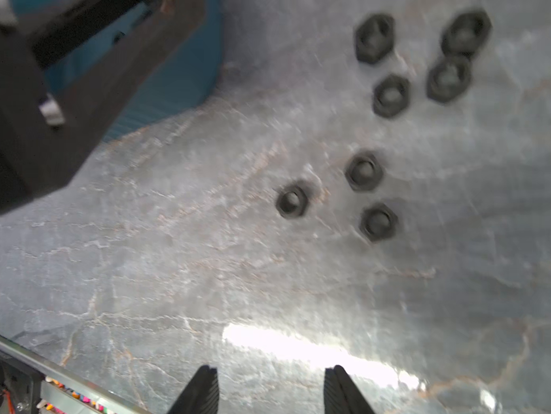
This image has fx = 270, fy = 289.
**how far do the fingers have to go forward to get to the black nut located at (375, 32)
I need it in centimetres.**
14.5 centimetres ahead.

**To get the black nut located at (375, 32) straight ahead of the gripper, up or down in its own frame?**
Move up.

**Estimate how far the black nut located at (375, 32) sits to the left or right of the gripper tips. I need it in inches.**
Approximately 2.7 inches to the right.

